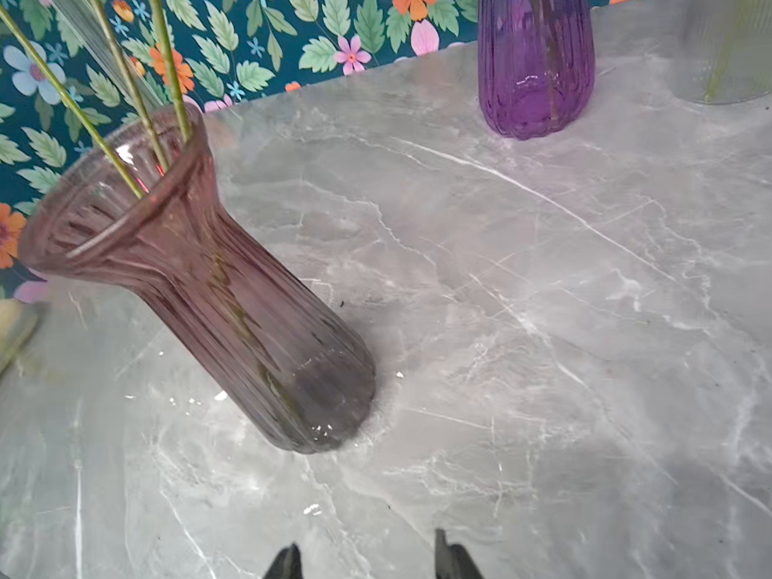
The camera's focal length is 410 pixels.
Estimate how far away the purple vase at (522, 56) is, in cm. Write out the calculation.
True span ≈ 10.0 cm
Edges: (478, 56), (593, 56)
Span in the image = 593 - 478 = 115 px
Depth = focal length · true span / span in the image = 410 · 10.0 / 115 = 35.7 cm
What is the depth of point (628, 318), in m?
0.284
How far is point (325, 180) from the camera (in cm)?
51.6
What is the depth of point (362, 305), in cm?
38.4
